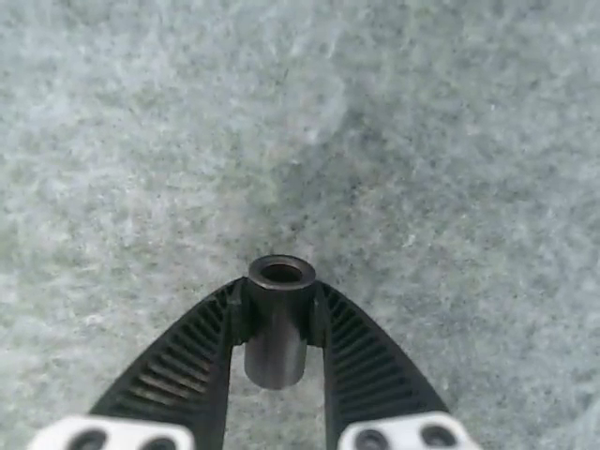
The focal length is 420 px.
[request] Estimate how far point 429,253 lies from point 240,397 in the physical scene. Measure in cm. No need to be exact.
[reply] approx. 8 cm
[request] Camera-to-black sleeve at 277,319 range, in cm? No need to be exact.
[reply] approx. 11 cm
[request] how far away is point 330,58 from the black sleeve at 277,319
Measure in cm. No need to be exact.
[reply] approx. 8 cm
